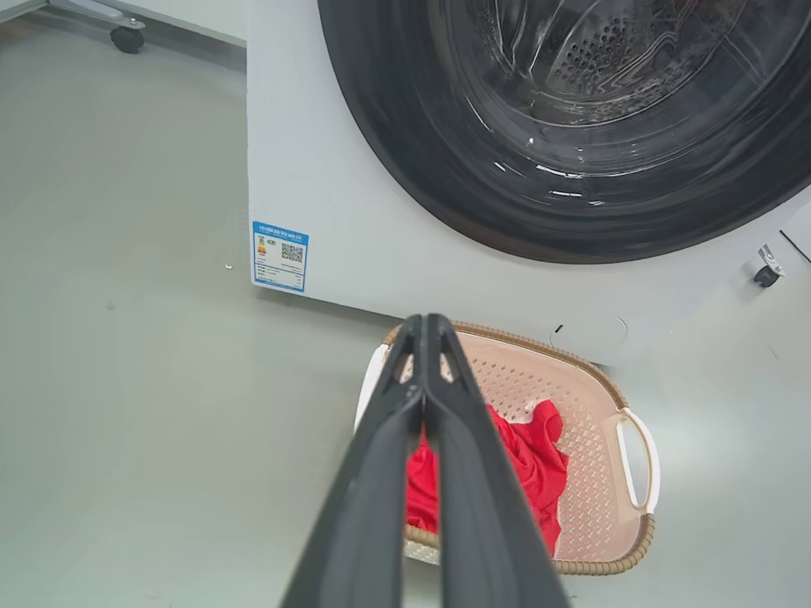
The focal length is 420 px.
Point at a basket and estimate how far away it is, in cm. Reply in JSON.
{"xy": [528, 374], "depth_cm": 53.1}
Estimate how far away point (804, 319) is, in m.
1.201
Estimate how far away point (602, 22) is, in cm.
37.7
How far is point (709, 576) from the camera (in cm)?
58.3
